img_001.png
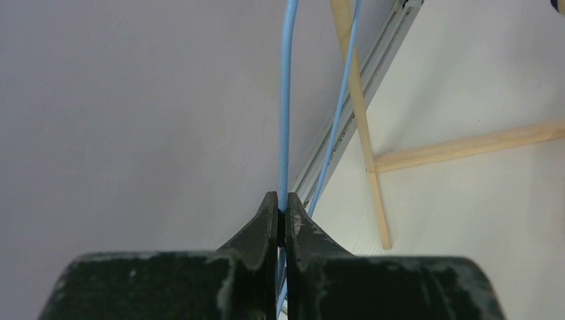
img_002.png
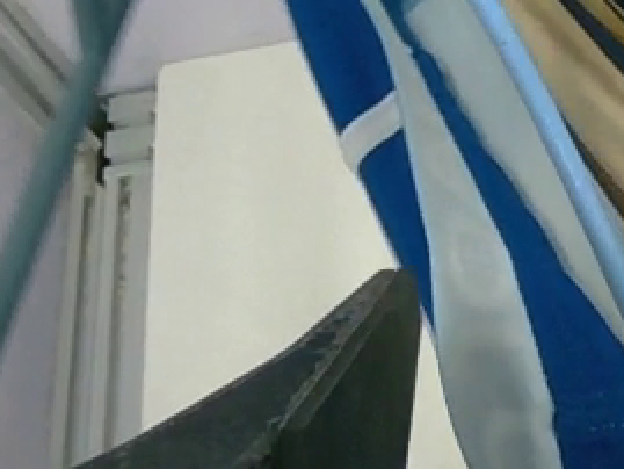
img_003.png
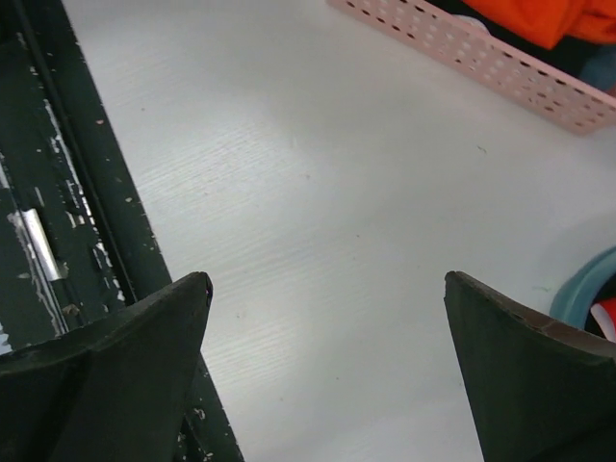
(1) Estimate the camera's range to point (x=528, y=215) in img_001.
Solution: ~41.3 cm
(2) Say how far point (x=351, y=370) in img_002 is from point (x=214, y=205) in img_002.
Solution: ~59.0 cm
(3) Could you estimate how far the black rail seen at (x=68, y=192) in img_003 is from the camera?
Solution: ~39.5 cm
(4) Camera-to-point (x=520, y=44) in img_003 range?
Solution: ~30.2 cm
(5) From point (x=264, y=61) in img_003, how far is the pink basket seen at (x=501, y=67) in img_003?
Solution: ~20.6 cm
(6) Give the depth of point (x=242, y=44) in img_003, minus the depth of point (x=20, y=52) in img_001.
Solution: 20.7 cm
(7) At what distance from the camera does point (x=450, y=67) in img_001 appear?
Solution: ~54.2 cm
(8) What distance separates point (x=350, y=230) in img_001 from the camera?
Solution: ~48.7 cm
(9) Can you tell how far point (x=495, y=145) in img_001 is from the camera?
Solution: ~44.6 cm
